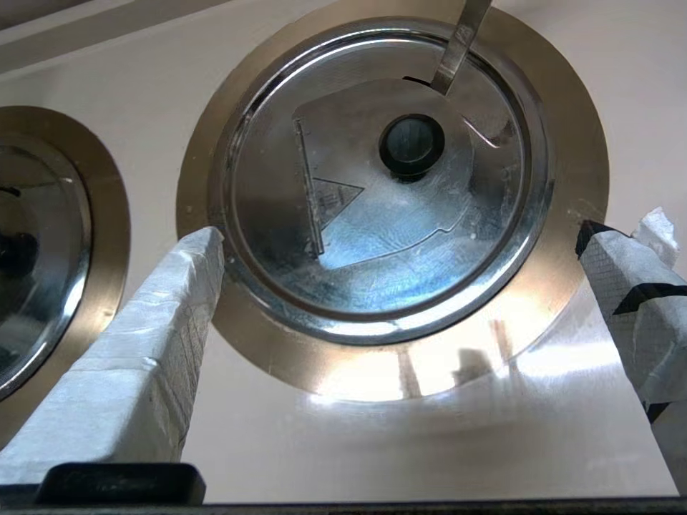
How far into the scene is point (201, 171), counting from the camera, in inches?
13.3 in
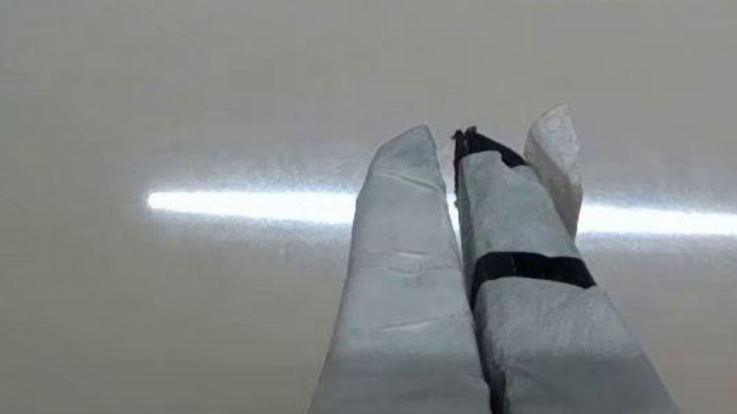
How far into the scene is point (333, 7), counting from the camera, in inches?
11.7 in
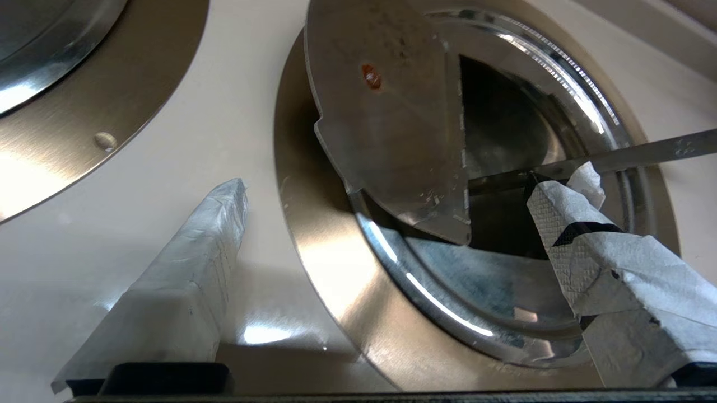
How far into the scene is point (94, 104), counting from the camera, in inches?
5.5 in
